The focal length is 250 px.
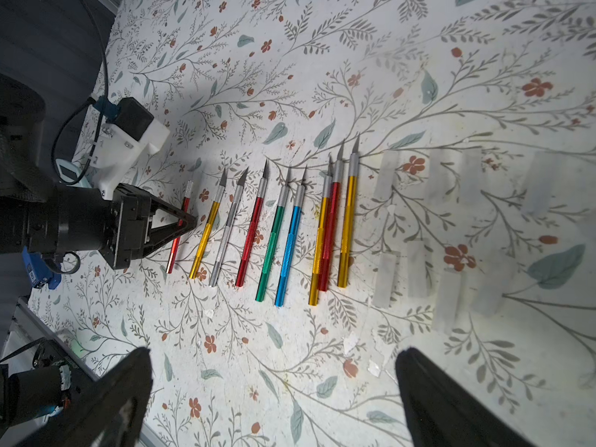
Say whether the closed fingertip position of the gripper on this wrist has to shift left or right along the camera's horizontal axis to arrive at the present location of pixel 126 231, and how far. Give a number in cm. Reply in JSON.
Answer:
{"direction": "left", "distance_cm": 14.8}

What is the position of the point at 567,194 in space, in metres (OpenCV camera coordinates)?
(0.172, -0.017, 0.175)

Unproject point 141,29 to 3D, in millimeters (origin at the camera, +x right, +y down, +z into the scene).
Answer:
(-330, -381, 496)

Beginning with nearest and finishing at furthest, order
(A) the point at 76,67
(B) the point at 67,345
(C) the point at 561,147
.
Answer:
(C) the point at 561,147 → (B) the point at 67,345 → (A) the point at 76,67

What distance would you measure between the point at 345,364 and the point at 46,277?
56.6 centimetres

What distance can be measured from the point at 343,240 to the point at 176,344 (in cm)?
23.2

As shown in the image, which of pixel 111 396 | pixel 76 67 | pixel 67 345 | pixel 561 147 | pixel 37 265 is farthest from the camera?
pixel 76 67

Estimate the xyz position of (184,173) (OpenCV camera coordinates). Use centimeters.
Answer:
(-16.3, -6.6, 34.5)

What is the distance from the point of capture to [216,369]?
0.860ft

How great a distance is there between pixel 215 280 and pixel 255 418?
13.1 cm

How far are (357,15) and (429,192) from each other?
0.652 feet

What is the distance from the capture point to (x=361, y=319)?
0.699 feet

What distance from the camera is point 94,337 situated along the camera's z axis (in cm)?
36.6

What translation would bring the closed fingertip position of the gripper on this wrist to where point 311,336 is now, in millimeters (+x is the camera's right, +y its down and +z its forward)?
(18, 45, 131)

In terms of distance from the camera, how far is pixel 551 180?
180mm

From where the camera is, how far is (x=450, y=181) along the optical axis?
20.4 cm

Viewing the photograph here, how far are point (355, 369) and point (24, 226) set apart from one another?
280 millimetres

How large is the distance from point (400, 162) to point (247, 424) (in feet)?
0.870

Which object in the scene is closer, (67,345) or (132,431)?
(132,431)

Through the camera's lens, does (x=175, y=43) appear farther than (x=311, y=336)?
Yes

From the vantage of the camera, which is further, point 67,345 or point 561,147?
point 67,345

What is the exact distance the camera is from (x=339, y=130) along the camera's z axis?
9.98 inches

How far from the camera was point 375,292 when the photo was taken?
208 mm

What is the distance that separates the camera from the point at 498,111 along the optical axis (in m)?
0.200

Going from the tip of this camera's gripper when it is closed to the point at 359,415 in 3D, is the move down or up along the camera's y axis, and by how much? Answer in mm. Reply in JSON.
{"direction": "down", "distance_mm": 89}

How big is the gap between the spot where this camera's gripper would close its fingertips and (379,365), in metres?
0.137

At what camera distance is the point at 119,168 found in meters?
0.225
